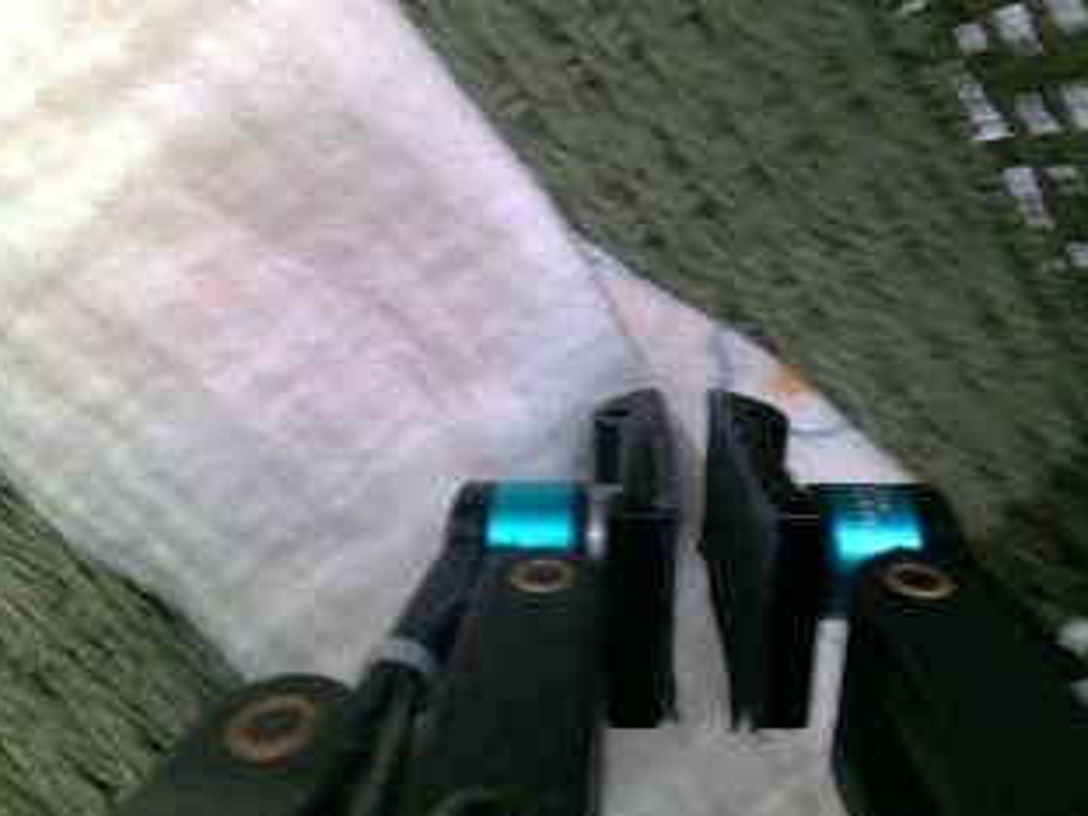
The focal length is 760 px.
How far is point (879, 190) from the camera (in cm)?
12.6
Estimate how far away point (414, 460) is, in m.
0.12
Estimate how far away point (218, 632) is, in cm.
11.5
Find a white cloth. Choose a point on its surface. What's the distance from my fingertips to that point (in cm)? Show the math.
Where the fingertips would meet: pixel (673, 470), depth ≈ 11.4 cm
White cloth: pixel (239, 306), depth ≈ 10.8 cm
Forward = object depth - fingertip depth = 10.8 - 11.4 = -0.6 cm
Right of the fingertips ≈ -6.2 cm
Down from the fingertips ≈ -2.4 cm
Total distance = √(forward² + right² + down²) = √((-0.6)² + (-6.2)² + (-2.4)²) = 6.7 cm
